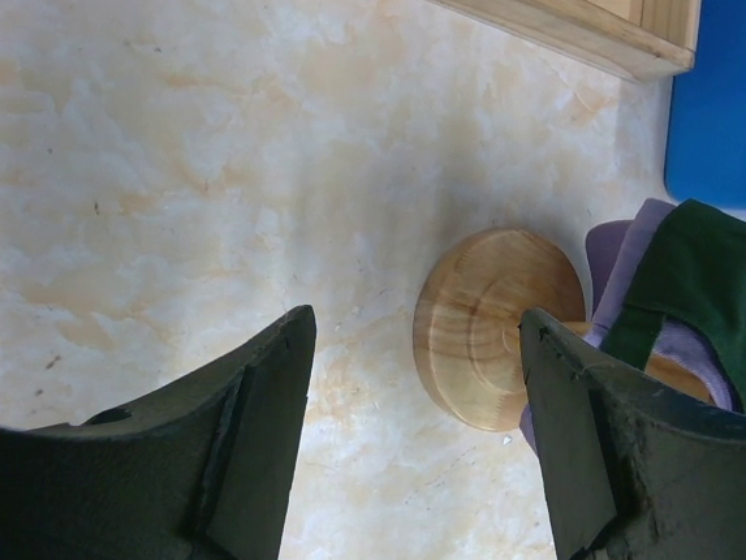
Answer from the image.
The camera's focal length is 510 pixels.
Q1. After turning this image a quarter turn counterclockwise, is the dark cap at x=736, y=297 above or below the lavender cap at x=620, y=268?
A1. Above

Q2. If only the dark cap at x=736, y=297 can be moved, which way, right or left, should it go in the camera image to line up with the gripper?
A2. Left

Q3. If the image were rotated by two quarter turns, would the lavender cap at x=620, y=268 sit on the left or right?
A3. Left

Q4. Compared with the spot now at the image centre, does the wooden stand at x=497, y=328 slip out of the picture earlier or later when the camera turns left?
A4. Earlier

